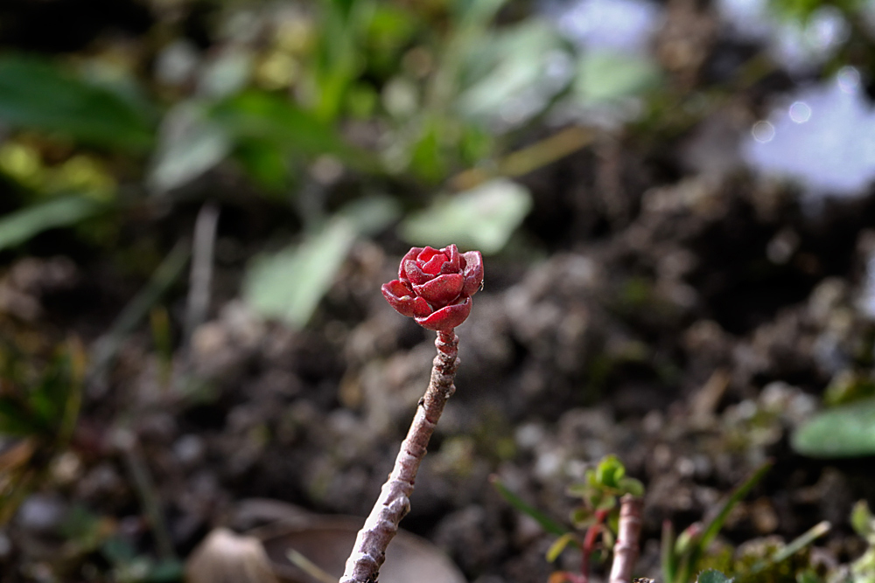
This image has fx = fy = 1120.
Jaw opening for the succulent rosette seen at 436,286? 0.012 metres
